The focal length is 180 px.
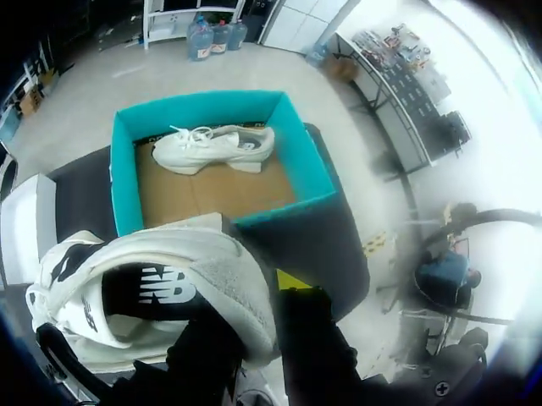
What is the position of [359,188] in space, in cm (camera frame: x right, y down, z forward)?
(101.1, -17.0, 173.4)

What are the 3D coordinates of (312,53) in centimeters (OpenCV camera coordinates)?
(70.9, -229.4, 194.0)

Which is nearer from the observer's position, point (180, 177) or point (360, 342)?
point (180, 177)

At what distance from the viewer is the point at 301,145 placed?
399mm

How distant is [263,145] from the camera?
37.8 centimetres

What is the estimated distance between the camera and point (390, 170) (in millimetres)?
2089

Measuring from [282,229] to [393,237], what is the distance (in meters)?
2.061

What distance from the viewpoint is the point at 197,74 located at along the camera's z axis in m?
1.410

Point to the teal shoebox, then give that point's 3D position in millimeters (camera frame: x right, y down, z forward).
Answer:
(304, 165), at (92, -92, 412)

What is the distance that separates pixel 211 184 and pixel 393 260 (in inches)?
87.65

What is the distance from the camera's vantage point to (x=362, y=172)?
1825 mm

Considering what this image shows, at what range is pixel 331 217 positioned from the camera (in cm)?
52.9

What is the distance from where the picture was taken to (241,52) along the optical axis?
1729 millimetres

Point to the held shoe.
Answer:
(161, 292)

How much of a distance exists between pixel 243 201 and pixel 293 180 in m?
0.143

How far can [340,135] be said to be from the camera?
1851mm

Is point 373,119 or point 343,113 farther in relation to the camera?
point 373,119

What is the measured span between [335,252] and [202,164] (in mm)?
448

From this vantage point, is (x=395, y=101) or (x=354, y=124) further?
(x=354, y=124)
